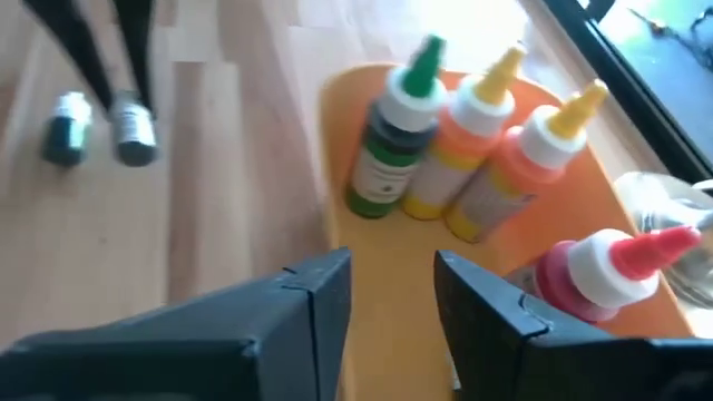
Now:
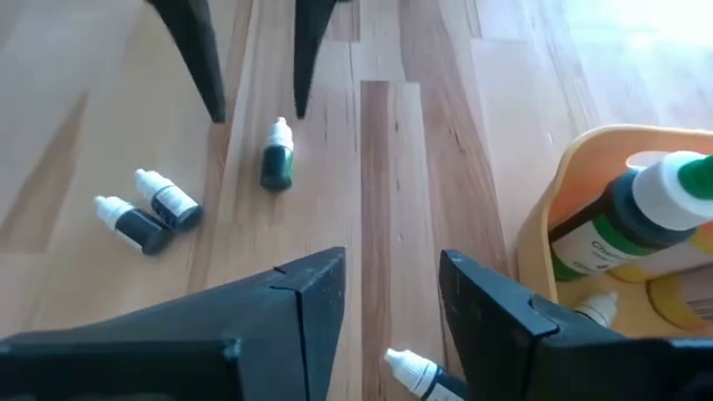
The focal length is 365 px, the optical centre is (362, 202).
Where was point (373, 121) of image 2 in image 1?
[186, 97]
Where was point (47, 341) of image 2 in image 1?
on the gripper
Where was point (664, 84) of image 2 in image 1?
[457, 63]
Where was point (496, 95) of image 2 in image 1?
[312, 72]
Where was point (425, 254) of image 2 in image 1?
[238, 218]
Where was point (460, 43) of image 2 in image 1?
[278, 31]
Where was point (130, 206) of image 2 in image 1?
out of view
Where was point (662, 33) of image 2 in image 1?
[453, 27]
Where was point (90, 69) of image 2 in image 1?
out of view
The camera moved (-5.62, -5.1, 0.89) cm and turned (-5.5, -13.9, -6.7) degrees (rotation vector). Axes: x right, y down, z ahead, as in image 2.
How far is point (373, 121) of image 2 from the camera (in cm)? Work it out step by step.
Match in image 1: (186, 97)
Lens distortion: small
With the camera's turn undone = (186, 97) rotated by (5.5, 13.9, 6.7) degrees = (296, 54)
Parallax in x = 296 - 373 = -77 px
Pixels from centre = 296 - 362 = -66 px
Depth = (focal length · move right - pixels from centre · move ahead) / parallax = (365 · (-5.62) - (-66) · 0.89) / (-77) = (-2051.3 - (-58.74)) / (-77) = -1992.56 / (-77) = 25.9 cm
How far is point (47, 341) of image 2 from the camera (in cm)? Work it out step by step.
Match in image 1: it moves with the camera, so can't triangulate
Depth by eye ≈ 3.8 cm
